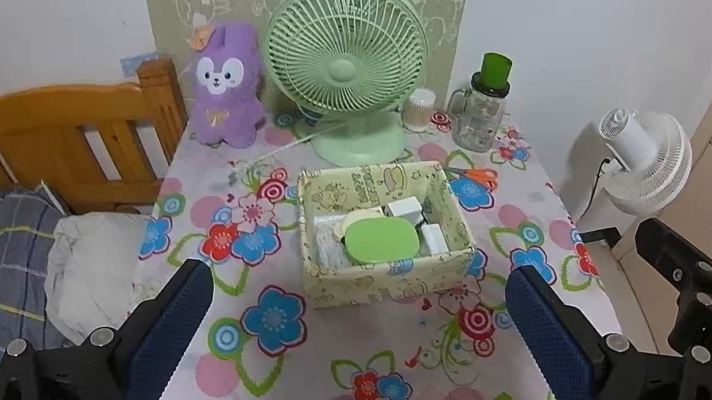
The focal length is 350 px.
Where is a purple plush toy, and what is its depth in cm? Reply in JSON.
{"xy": [226, 61], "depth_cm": 56.4}
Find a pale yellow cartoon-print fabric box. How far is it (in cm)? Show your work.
Position in the image: (325, 191)
Endpoints: (380, 165), (392, 298)
Apparent size = √((392 − 380)² + (298 − 165)²) = 134 px
Real size ≈ 17.6 cm
Distance from the camera = focal length × real size ÷ apparent size = 350 × 17.6 ÷ 134 = 46.0 cm
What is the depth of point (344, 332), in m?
0.398
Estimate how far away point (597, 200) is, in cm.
112.7
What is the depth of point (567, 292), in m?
0.433
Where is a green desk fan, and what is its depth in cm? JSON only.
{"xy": [344, 43], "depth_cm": 40.5}
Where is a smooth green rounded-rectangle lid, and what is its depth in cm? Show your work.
Position in the image: (373, 240)
Endpoints: (345, 243), (417, 236)
Apparent size = √((417 − 345)² + (243 − 236)²) = 72 px
Real size ≈ 9.2 cm
Distance from the camera = focal length × real size ÷ apparent size = 350 × 9.2 ÷ 72 = 44.7 cm
